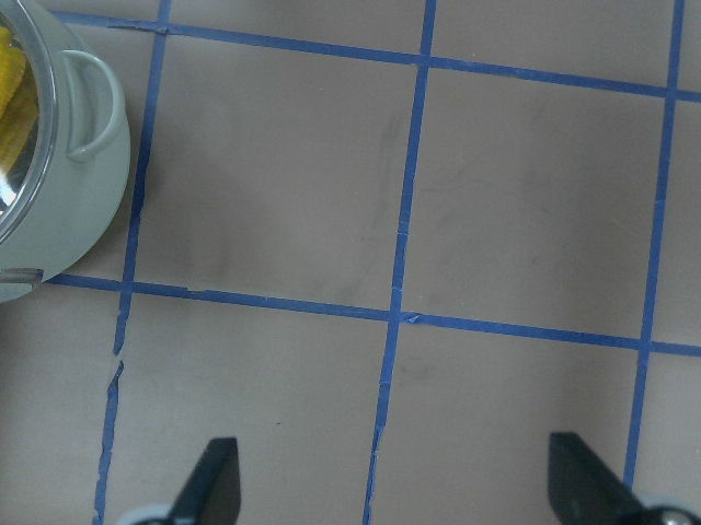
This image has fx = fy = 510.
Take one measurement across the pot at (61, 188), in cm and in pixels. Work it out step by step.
Actual span ≈ 18.4 cm
Edge pixels: (65, 25), (65, 268)
Apparent span = 268 - 25 = 243 px
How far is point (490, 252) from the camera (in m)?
0.470
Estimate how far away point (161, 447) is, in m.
0.463
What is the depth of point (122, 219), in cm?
46.0
